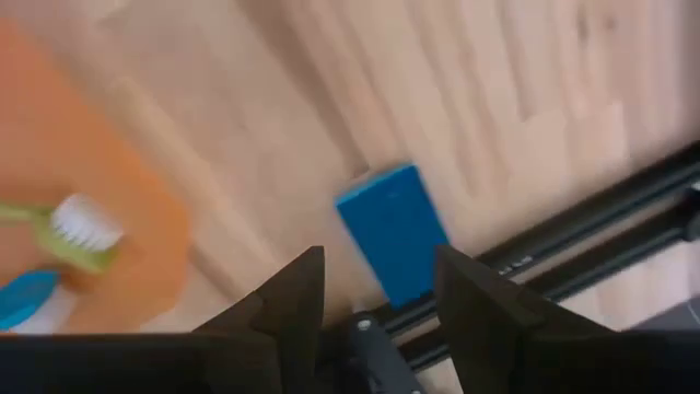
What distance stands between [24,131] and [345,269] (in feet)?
0.728

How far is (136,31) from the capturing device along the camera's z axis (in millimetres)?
192

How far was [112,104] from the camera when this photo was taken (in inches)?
8.08

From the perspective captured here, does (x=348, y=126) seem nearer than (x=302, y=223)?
Yes

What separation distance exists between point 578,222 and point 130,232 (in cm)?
33.4

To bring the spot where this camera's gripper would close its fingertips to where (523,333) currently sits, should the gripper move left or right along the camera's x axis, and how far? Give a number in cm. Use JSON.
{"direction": "right", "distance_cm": 2.0}

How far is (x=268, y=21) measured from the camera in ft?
0.656

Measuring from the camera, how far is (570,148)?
0.878ft

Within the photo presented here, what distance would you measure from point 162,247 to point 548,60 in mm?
294

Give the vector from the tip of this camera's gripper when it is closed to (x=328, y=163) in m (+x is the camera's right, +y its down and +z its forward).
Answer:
(-0.023, -0.043, 0.131)

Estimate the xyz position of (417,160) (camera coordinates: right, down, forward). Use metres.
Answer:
(0.049, -0.028, 0.249)

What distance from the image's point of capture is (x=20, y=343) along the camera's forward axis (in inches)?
1.34

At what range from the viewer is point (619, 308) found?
1.148 ft

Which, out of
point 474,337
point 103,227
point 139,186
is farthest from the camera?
point 139,186

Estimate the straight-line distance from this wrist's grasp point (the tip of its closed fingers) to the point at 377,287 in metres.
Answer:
0.191

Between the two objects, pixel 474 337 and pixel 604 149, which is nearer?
pixel 474 337

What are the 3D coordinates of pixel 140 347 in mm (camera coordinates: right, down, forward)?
(-20, 14, 34)

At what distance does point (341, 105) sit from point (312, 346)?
169mm

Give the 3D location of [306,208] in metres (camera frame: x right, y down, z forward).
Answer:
(-0.029, 0.006, 0.252)

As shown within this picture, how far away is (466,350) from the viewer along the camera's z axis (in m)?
0.082

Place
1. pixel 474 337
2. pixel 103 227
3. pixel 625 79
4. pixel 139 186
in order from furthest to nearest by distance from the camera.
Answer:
pixel 625 79 → pixel 139 186 → pixel 103 227 → pixel 474 337

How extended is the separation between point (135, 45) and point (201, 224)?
0.116 meters

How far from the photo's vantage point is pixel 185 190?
0.233 meters

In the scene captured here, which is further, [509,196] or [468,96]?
[509,196]

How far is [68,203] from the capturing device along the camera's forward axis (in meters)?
0.199

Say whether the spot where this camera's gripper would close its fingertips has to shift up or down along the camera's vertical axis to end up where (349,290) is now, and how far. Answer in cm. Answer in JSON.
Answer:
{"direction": "down", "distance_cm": 5.5}

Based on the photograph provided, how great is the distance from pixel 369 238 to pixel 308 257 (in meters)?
0.169
